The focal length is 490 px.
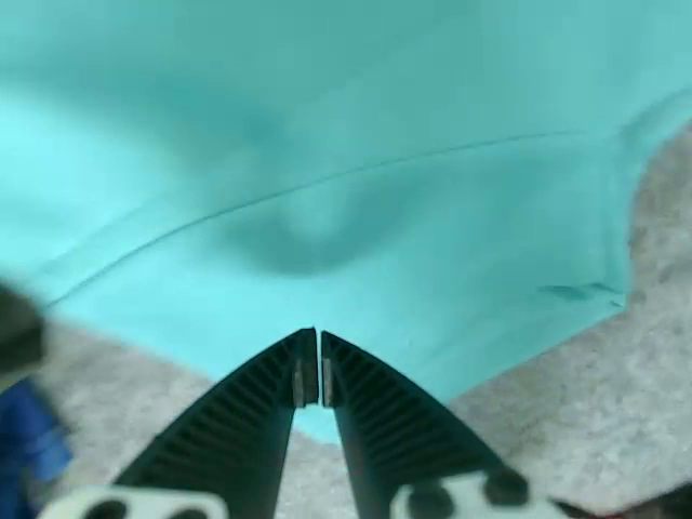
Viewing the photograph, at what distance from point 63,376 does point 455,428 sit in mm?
134

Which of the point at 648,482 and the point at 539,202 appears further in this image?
the point at 648,482

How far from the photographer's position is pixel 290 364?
0.380ft

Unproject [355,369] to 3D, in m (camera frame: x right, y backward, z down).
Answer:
(0.003, -0.115, 0.026)

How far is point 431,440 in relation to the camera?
9.0 centimetres

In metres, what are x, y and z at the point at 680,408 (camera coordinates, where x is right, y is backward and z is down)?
(0.136, -0.197, 0.060)

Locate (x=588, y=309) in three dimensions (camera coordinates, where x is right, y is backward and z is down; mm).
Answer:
(82, -164, 17)

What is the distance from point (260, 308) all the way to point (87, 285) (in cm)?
5.0

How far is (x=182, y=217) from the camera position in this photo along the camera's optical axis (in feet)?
0.437

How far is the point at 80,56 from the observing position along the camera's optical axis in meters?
0.109

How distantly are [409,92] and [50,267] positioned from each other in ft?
0.360

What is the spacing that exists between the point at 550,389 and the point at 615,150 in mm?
94

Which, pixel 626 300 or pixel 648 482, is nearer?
pixel 626 300

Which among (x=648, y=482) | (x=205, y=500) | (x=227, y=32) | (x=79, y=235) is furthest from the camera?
(x=648, y=482)

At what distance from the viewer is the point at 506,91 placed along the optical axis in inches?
4.78

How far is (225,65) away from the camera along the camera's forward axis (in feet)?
0.369

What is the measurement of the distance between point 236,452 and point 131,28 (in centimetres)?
9.1

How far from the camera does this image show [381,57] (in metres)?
0.114

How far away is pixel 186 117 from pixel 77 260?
0.178 ft

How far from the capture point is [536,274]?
0.154 metres

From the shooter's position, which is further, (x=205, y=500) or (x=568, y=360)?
(x=568, y=360)

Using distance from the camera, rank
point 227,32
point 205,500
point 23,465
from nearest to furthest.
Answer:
point 205,500
point 227,32
point 23,465

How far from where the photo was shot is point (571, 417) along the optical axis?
195 millimetres
